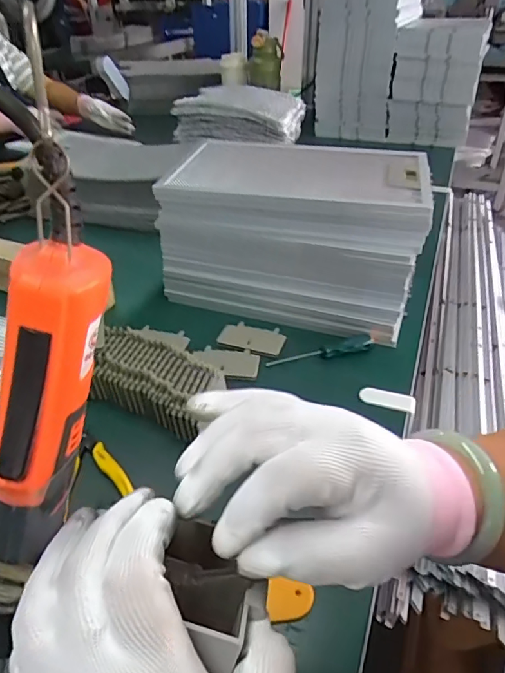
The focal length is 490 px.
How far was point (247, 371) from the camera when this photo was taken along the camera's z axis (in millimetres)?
595

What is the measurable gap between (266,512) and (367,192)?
66.3 cm

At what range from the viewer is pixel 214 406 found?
263mm

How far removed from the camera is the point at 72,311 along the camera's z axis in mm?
178

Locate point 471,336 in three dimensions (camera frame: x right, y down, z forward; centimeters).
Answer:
(36.7, 0.0, 81.3)

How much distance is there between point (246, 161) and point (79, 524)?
2.255ft

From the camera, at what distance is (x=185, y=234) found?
2.148 feet

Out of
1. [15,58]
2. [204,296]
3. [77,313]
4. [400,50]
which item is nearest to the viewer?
[77,313]

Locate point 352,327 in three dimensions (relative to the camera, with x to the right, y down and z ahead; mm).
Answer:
(131, -12, 641)

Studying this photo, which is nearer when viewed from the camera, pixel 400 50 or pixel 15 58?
pixel 400 50

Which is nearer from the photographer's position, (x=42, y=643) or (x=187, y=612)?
(x=42, y=643)

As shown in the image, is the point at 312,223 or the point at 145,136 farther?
the point at 145,136

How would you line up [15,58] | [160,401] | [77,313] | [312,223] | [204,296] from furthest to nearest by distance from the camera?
[15,58] > [204,296] > [312,223] > [160,401] > [77,313]

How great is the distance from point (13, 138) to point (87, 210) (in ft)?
1.80

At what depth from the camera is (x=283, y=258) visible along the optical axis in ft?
2.06

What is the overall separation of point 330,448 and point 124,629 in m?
0.10

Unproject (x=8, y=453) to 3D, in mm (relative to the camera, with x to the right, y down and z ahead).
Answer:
(-95, 45, 189)

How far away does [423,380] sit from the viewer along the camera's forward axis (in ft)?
2.61

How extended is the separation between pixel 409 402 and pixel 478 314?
39.5 centimetres

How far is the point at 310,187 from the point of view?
0.80 m

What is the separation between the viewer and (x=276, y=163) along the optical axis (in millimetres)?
779

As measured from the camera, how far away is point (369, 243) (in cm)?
57.7

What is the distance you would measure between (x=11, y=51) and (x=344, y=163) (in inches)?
47.74
